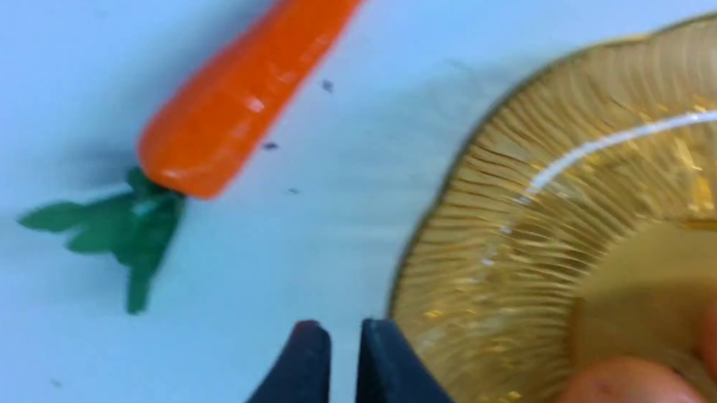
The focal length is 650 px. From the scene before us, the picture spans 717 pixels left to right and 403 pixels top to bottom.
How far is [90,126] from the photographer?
0.274 m

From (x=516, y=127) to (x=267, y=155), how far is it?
0.329 ft

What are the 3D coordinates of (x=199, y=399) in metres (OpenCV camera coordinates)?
(-0.069, 0.086, 0.279)

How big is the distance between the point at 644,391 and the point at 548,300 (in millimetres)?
51

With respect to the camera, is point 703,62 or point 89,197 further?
point 89,197

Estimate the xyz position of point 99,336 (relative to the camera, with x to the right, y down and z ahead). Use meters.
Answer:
(-0.113, 0.059, 0.280)

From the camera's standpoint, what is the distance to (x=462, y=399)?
0.260 m

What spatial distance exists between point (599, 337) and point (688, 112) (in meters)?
0.091

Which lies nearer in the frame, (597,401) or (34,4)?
(597,401)

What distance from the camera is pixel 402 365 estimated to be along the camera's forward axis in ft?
0.318

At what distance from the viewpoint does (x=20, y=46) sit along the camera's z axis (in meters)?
0.273

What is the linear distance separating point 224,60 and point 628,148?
15.2cm

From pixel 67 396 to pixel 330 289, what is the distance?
127 mm

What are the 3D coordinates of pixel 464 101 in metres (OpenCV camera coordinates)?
(0.043, -0.040, 0.264)

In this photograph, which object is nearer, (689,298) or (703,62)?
(703,62)

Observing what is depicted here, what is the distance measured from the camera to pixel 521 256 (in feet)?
0.843

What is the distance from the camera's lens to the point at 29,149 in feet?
0.906

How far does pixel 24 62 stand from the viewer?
0.274 meters

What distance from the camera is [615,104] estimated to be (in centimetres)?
23.2

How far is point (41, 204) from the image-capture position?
0.278 m

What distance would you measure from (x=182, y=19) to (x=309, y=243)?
107 mm
